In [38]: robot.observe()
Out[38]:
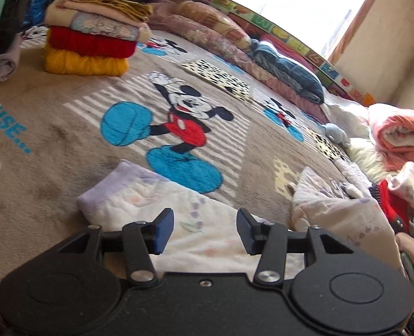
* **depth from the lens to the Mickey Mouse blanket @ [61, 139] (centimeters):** 22
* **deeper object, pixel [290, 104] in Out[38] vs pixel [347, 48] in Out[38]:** pixel [347, 48] in Out[38]
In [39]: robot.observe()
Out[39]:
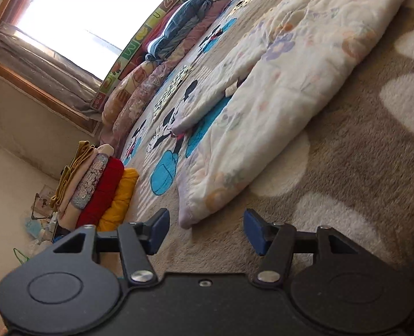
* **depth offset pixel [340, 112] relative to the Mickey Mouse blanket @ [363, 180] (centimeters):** 3
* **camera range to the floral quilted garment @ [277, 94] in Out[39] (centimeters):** 18
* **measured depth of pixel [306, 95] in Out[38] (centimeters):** 120
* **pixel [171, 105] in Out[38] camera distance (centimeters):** 42
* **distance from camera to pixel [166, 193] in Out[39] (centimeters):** 31
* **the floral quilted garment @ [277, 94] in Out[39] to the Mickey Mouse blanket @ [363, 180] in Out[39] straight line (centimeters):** 11
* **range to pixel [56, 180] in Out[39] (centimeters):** 197
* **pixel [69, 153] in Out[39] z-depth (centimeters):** 188
